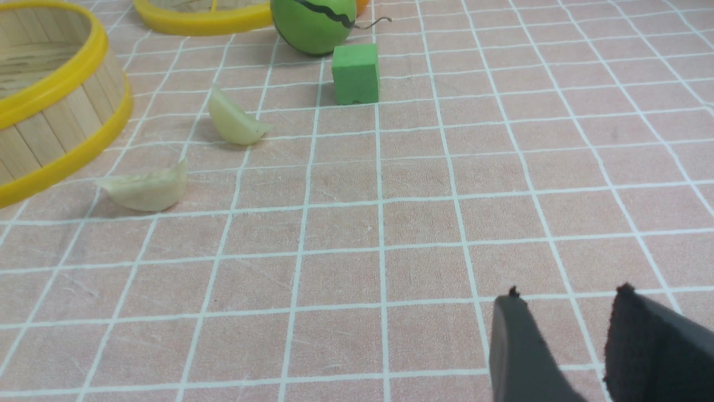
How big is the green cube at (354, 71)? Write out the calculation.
Actual size: about 4.5 cm
Edge pixels: (353, 45), (357, 102)
Apparent size = sqrt((357 - 353)^2 + (102 - 45)^2) = 57 px
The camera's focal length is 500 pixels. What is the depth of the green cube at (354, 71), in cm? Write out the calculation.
Depth = focal length * actual size / apparent size = 500 * 4.5 / 57 = 39.5 cm
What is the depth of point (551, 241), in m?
0.30
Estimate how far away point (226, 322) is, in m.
0.27
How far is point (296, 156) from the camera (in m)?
0.38
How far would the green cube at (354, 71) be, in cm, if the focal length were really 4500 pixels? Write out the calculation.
Depth = focal length * actual size / apparent size = 4500 * 4.5 / 57 = 355.3 cm
